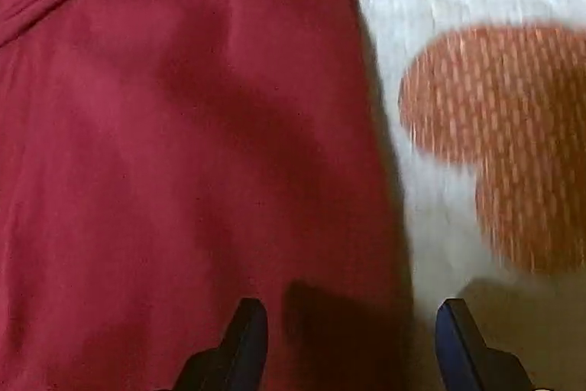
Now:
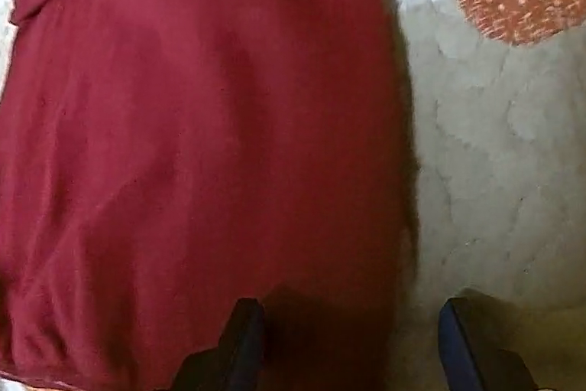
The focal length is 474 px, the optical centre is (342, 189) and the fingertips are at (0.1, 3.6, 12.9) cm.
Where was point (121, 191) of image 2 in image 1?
[83, 336]
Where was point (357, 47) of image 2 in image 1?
[357, 249]
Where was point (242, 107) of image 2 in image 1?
[217, 287]
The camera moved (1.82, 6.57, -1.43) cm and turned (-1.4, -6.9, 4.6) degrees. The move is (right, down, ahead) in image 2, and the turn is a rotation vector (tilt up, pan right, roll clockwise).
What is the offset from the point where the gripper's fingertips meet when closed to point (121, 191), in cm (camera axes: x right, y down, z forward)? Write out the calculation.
In image 1: (83, 336)
Lens distortion: too large to triangulate
Depth ≈ 19.0 cm
Right of the camera ≈ -9.6 cm
Down from the camera ≈ 0.1 cm
From the fingertips = (right, down, depth) - fingertips = (-9.6, 0.1, 19.0) - (0.1, 3.6, 12.9) = (-9.7, -3.5, 6.1) cm
Between the fingers? no
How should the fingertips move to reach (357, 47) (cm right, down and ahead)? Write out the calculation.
In image 1: (357, 249)
Lens distortion: small
Corrected for the turn = (357, 249) rotated by (1.4, 6.9, -4.6) degrees = (419, 234)
Disparity in y = 234 - 47 = 187 px
Pixels from centre = 234 - 189 = 45 px
Depth = (focal length * move down - pixels from centre * move ahead) / disparity = (474 * 6.57 - 45 * (-1.43)) / 187 = (3114.18 - (-64.35)) / 187 = 3178.53 / 187 = 17.0 cm
Right of the camera = (x - centre x) * depth / focal length = (357 - 342) * 17.0 / 474 = 0.5 cm
Down from the camera = (y - centre y) * depth / focal length = (47 - 189) * 17.0 / 474 = -5.1 cm
From the fingertips = (right, down, depth) - fingertips = (0.5, -5.1, 17.0) - (0.1, 3.6, 12.9) = (0.4, -8.7, 4.1) cm
Between the fingers? no
